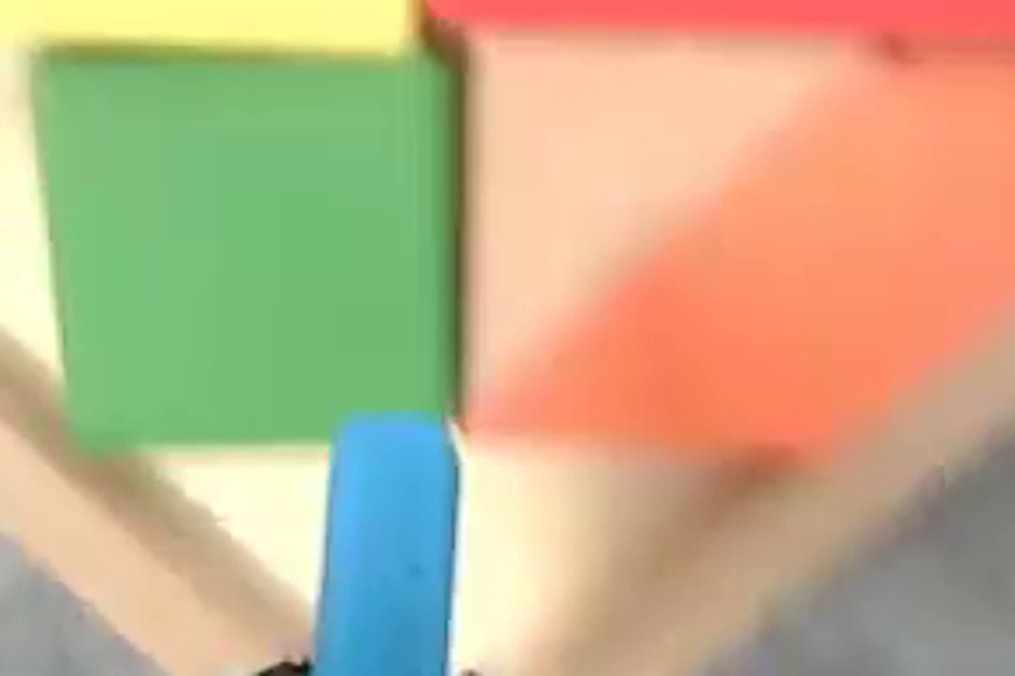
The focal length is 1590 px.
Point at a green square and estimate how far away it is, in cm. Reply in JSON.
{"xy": [250, 211], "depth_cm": 14.0}
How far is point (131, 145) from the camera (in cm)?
13.8
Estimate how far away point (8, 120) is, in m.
0.144
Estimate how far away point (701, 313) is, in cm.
14.3
